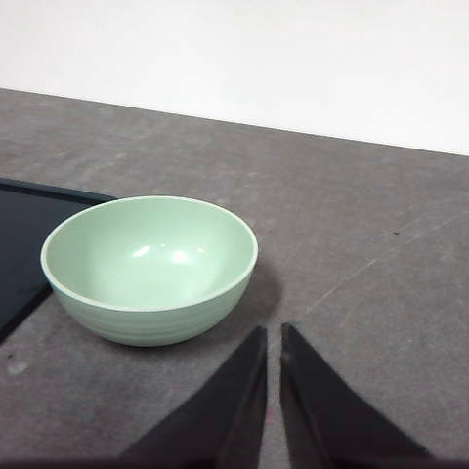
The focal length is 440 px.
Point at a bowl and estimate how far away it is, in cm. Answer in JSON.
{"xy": [150, 269], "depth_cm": 35.5}
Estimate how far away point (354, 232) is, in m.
0.45
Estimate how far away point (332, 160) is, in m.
0.62
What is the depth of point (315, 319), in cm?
33.0
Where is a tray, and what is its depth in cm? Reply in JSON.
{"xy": [3, 217], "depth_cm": 39.9}
